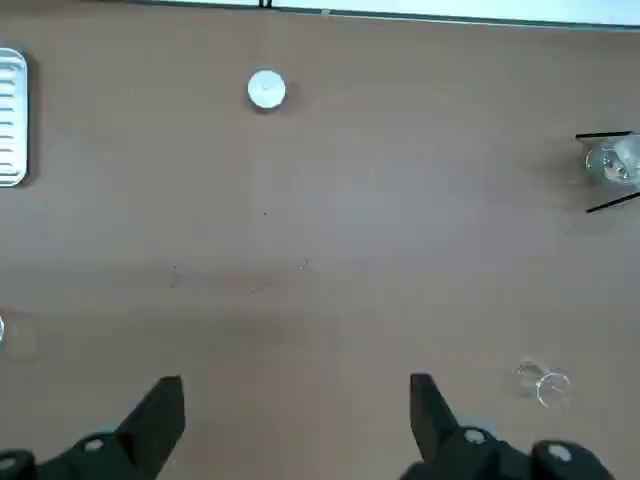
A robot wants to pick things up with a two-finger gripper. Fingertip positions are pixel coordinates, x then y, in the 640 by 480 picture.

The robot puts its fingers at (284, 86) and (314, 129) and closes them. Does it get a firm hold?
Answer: No

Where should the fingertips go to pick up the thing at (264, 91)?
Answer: [[245, 102], [292, 88]]

